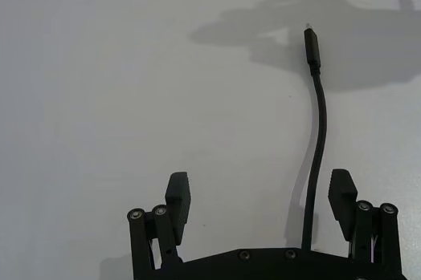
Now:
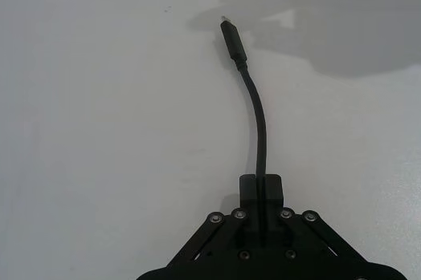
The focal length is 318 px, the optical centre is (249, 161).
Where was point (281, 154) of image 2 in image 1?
[274, 158]
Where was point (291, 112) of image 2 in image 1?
[283, 121]
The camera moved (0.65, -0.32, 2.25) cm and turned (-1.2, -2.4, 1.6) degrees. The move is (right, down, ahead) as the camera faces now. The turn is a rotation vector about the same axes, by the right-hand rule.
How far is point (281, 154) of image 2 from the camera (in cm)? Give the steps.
In image 1: (274, 158)
Lens distortion: small
With the camera's turn undone = (274, 158) rotated by (1.2, 2.4, -1.6) degrees = (287, 150)
Disparity in x = 287 - 281 = 6 px, too small to triangulate
Depth by eye ≈ 19.9 cm
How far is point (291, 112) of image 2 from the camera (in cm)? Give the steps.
In image 1: (283, 121)
Lens distortion: small
With the camera's turn undone = (283, 121) rotated by (1.2, 2.4, -1.6) degrees = (295, 113)
Disparity in x = 295 - 291 = 4 px, too small to triangulate
Depth by eye ≈ 20.8 cm
